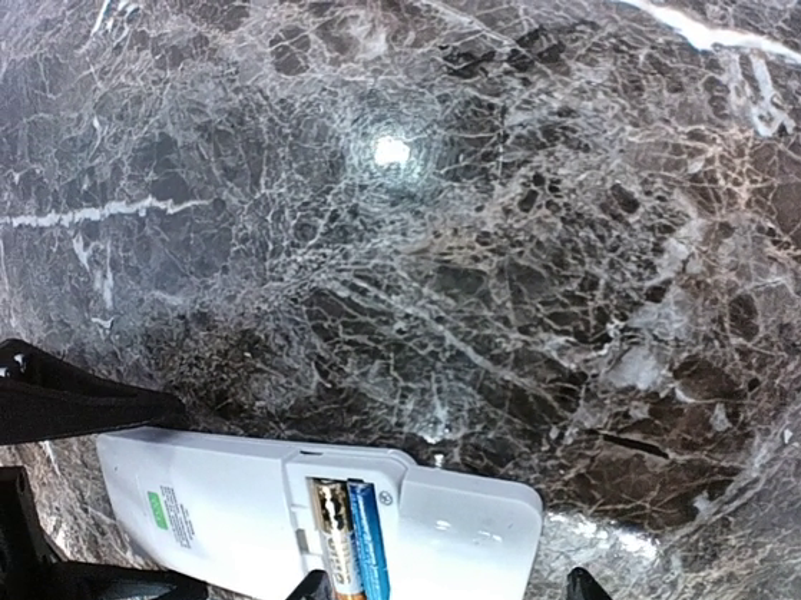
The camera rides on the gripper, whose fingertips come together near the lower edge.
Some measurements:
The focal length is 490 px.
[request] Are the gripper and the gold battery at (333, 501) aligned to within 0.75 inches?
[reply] Nope.
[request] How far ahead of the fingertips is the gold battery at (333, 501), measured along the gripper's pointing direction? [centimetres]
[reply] 3.3 centimetres.
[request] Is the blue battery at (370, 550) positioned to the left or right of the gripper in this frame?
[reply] Left.
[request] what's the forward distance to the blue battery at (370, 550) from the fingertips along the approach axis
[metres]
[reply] 0.027 metres.
